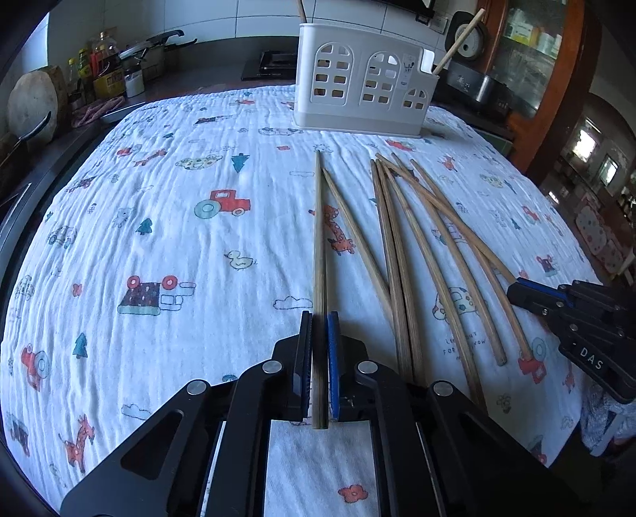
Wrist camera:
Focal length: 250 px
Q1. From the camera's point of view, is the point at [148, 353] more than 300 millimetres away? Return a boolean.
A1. False

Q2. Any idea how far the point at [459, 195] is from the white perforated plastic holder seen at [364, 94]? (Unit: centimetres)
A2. It comes to 16.7 centimetres.

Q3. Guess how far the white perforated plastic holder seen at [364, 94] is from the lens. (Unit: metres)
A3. It's roughly 0.253 metres from the lens.

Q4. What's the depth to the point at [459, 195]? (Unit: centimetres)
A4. Looks like 23.3 centimetres.

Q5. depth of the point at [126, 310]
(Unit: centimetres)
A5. About 11.6 centimetres.

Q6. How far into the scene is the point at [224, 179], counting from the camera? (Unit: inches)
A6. I'd estimate 7.8 inches.

